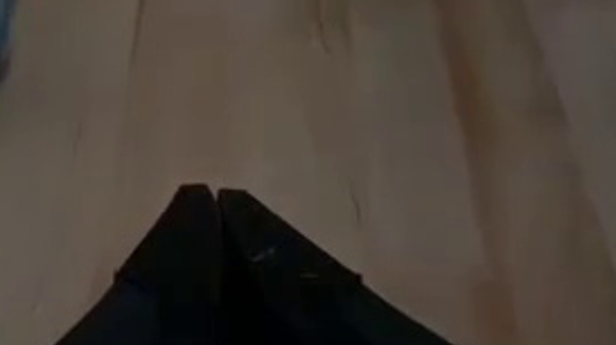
Q: Would you say the spot at column 556, row 316 lies more than 100 millimetres from where the camera is?
A: yes
Q: Please estimate how far the spot at column 556, row 316 lies from the spot at column 581, row 68. A rough figure will do. Write numbers in words.
A: one hundred thirty-two millimetres
Q: How far back from the lens is the spot at column 104, row 186? A rough figure will do. Write numbers in words.
A: two hundred thirty-eight millimetres
Q: Measure how far the spot at column 104, row 186 and the spot at column 298, row 321 are from each other. A rough figure will do. Write numbers in words.
A: one hundred eighty-one millimetres
Q: Report the depth value at the spot at column 581, row 68. A rough figure will do. Write numbers in words.
A: three hundred fifty-five millimetres
Q: Looking at this photo, is the spot at column 289, row 323 farther from the camera than the spot at column 98, row 73?
A: no
